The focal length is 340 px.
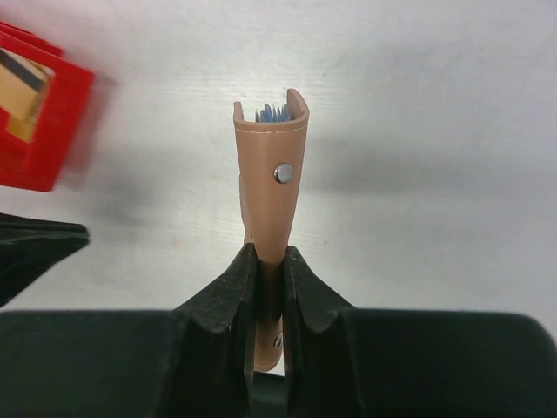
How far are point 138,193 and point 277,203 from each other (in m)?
0.258

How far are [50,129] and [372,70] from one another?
0.904 feet

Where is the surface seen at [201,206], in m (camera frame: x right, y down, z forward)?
(-0.071, -0.001, 0.325)

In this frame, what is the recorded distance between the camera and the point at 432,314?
3.3 cm

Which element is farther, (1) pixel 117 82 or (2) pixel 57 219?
(2) pixel 57 219

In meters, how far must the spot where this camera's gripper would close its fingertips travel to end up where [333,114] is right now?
0.176

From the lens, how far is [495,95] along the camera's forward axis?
26.3cm

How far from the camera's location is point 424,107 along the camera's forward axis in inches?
10.77

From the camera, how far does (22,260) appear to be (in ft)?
0.777

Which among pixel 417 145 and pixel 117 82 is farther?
pixel 117 82

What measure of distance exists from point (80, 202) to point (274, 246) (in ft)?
0.985

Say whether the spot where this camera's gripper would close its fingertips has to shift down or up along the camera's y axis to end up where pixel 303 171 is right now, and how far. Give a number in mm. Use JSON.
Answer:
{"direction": "up", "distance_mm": 50}

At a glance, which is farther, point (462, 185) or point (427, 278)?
point (427, 278)

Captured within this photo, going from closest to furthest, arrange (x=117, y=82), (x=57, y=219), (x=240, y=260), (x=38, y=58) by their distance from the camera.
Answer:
(x=240, y=260) < (x=38, y=58) < (x=117, y=82) < (x=57, y=219)

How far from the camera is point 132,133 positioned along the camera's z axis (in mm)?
321

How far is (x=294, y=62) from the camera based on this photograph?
0.931 feet

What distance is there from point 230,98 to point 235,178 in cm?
7.0

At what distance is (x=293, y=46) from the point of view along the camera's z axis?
281mm

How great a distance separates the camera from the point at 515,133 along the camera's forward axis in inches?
10.46

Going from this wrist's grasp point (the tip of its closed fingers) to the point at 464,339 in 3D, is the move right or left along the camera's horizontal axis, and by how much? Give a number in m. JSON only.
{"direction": "right", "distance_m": 0.020}

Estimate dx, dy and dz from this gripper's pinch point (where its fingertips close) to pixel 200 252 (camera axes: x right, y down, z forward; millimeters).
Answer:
(-71, 24, 185)

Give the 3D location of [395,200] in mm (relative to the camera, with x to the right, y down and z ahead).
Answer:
(102, -6, 293)

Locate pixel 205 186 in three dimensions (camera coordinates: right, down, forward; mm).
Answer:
(-66, -20, 319)

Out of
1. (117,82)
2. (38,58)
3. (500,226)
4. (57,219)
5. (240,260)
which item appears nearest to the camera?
(240,260)

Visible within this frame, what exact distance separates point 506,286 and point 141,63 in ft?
1.230

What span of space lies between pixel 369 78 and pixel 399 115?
0.127ft

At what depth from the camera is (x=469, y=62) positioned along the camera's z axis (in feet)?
0.858
